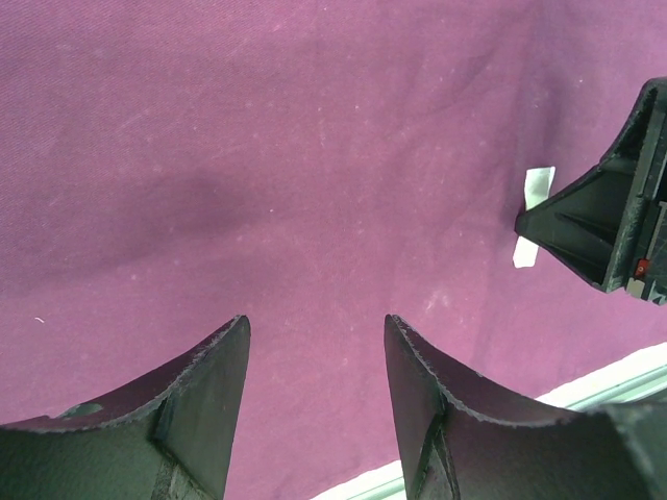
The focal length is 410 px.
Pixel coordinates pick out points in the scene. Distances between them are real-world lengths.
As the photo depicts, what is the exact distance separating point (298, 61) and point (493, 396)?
15.1cm

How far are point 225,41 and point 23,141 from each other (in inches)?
3.20

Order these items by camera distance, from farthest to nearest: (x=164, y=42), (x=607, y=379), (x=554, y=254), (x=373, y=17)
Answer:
(x=607, y=379)
(x=554, y=254)
(x=373, y=17)
(x=164, y=42)

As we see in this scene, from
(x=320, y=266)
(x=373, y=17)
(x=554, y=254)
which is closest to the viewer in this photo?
(x=373, y=17)

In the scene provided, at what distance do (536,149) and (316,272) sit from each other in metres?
0.156

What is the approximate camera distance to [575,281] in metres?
0.328

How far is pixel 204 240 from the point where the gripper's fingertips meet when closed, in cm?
7.1

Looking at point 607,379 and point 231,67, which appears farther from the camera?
point 607,379

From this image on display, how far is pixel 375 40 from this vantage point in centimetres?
18.0

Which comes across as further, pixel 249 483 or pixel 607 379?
pixel 607 379

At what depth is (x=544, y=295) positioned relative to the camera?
0.316m

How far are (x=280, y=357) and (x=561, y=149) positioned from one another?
218mm

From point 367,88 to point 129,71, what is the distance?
99mm

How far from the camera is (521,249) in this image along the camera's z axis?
281mm

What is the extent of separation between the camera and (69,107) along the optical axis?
0.472ft

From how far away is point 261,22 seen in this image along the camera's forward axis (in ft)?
0.521

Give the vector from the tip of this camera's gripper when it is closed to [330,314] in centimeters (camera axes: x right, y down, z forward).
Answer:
(0.3, 1.0, 8.4)

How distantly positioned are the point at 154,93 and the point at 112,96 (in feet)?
0.048

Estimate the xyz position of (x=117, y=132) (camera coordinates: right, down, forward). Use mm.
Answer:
(-85, -46, 153)

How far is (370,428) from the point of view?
0.946 feet

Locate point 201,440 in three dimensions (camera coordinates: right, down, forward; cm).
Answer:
(-3.1, 4.2, 9.1)

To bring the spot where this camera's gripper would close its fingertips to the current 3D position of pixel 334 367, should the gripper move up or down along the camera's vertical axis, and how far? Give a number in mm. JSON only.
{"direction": "down", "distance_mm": 45}

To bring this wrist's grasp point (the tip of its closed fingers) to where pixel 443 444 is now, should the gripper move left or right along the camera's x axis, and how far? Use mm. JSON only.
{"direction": "right", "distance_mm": 27}

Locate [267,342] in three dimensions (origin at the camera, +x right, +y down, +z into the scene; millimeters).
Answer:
(-40, 48, 221)

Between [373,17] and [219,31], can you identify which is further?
[373,17]

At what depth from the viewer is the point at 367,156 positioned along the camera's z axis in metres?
0.202

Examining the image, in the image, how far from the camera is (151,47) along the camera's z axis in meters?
0.147
